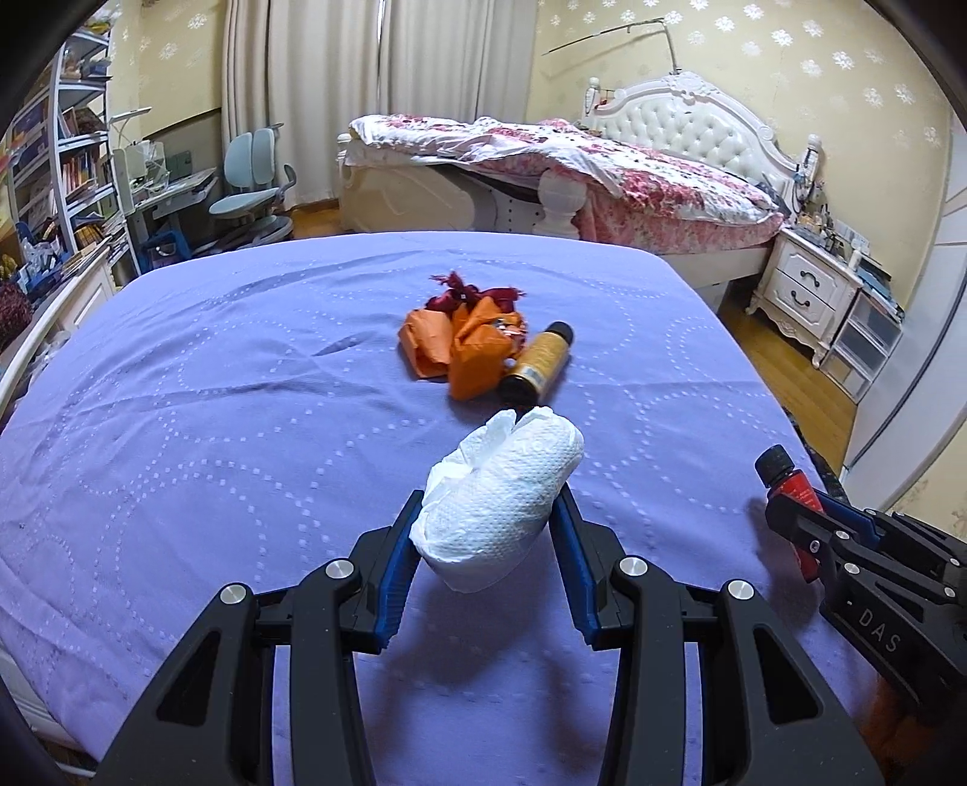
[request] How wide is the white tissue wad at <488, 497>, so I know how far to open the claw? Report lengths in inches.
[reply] Around 1.4 in, I'd say.
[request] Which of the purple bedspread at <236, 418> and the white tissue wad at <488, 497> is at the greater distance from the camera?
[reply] My answer is the purple bedspread.
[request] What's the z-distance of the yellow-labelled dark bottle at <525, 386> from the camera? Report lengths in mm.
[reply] The camera is 187 mm from the yellow-labelled dark bottle at <525, 386>.
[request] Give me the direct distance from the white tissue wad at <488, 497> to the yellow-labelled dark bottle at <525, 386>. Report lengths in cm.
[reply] About 9.7 cm apart.
